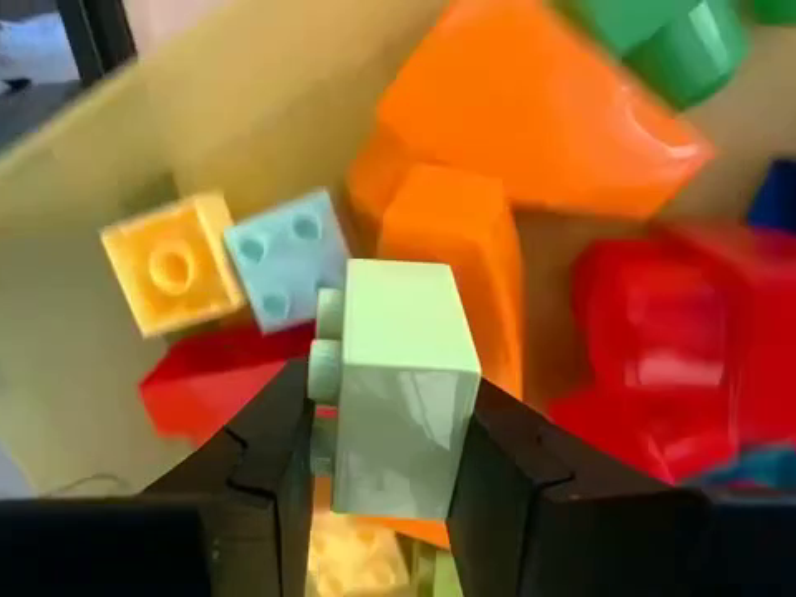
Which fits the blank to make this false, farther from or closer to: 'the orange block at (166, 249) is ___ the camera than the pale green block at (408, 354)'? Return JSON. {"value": "closer to"}
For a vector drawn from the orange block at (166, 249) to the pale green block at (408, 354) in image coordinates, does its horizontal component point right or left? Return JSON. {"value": "right"}
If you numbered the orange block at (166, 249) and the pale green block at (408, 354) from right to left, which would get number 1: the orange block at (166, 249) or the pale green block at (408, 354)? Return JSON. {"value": "the pale green block"}
